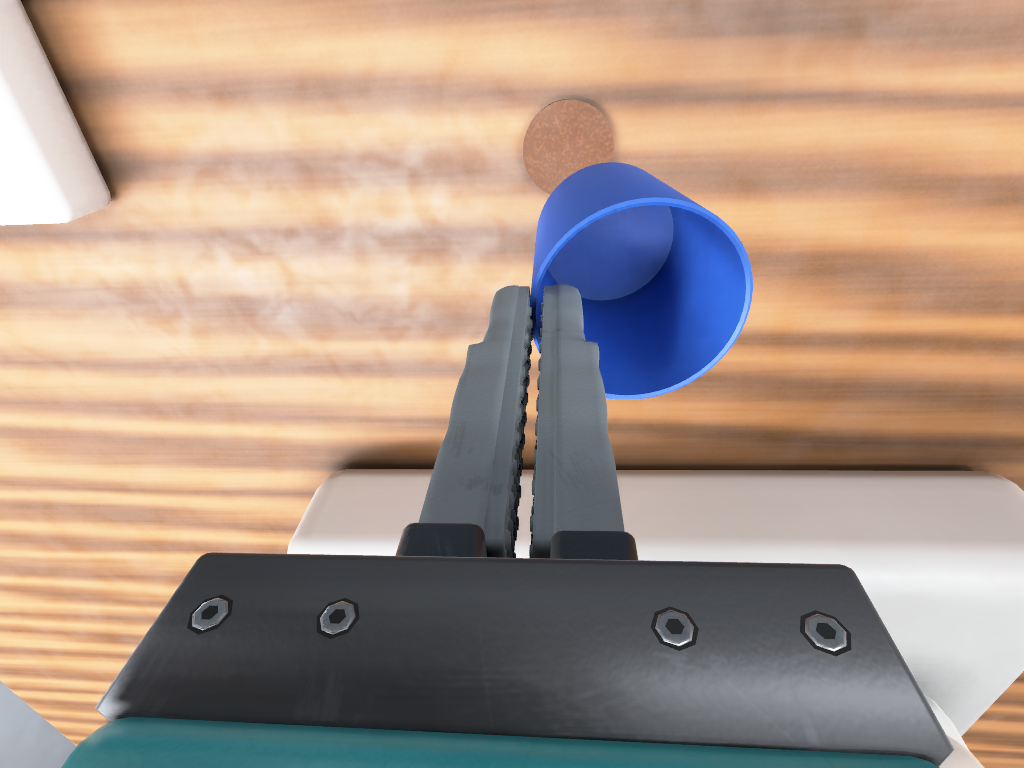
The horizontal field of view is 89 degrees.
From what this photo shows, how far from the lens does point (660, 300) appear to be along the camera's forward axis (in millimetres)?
211

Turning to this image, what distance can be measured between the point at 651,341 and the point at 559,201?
6.2 centimetres

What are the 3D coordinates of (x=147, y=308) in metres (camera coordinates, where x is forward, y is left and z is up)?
(0.405, 0.285, 0.059)

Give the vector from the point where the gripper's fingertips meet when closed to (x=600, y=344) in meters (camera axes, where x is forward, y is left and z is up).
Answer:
(0.035, -0.026, -0.009)

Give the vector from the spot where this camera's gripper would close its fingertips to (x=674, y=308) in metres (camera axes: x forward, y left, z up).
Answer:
(0.034, -0.055, 0.005)

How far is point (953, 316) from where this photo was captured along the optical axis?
370 mm

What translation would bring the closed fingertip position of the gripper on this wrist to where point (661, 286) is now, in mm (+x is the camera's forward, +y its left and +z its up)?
(49, -54, 17)

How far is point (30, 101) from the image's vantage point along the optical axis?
0.971 ft

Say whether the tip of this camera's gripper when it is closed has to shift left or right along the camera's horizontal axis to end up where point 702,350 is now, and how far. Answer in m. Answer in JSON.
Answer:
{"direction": "right", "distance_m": 0.057}

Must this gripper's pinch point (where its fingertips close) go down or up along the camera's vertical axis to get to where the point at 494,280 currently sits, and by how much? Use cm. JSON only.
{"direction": "up", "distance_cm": 5.1}

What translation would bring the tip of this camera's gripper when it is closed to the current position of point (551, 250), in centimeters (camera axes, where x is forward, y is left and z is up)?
(-1.7, -0.3, 1.5)

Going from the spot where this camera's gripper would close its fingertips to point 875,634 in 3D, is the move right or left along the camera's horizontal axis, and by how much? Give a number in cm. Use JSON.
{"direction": "right", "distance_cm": 2.9}

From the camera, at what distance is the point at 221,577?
0.064 meters

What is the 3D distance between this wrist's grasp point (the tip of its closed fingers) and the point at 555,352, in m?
0.045

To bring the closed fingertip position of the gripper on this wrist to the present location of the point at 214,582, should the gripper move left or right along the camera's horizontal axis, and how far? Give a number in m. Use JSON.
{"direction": "left", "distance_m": 0.045}

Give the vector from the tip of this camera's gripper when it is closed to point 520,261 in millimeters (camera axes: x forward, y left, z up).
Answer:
(200, 2, 63)

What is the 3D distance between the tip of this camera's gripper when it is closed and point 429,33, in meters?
0.224

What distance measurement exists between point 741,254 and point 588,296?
8.6cm

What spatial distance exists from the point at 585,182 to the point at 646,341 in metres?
0.063

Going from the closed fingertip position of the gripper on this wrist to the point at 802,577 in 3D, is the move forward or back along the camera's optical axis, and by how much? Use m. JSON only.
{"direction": "back", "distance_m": 0.107}
